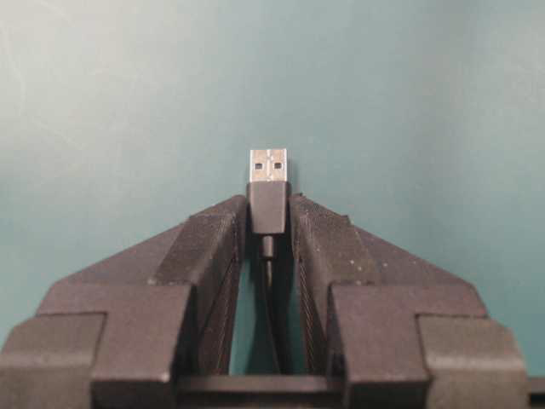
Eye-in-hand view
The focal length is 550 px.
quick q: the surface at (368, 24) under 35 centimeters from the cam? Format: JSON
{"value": true}
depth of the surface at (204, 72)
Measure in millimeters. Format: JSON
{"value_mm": 160}
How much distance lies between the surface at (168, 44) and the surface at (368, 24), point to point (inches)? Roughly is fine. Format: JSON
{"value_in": 2}
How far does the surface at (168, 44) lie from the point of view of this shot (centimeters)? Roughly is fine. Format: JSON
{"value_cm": 16}
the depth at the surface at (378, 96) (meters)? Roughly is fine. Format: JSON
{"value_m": 0.15}
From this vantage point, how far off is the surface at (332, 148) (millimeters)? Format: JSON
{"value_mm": 151}
